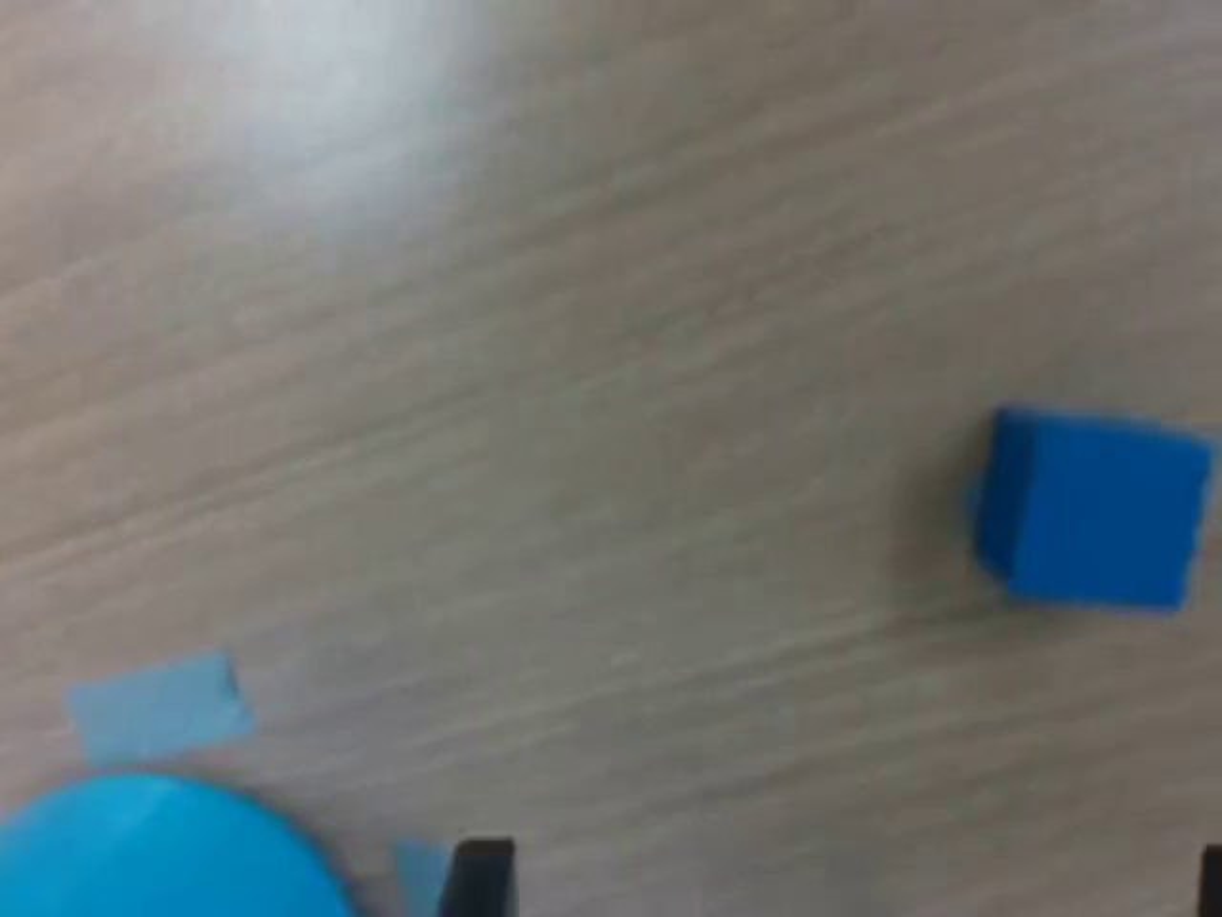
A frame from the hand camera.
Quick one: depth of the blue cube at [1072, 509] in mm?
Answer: The blue cube at [1072, 509] sits about 172 mm away.
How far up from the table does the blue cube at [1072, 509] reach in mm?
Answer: I'd say 27 mm.
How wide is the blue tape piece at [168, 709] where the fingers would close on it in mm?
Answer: About 17 mm across.
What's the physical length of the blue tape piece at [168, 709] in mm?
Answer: 31 mm or so.
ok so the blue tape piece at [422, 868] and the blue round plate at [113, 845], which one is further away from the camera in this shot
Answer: The blue tape piece.
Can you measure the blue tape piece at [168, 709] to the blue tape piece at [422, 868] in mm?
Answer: It's about 56 mm.
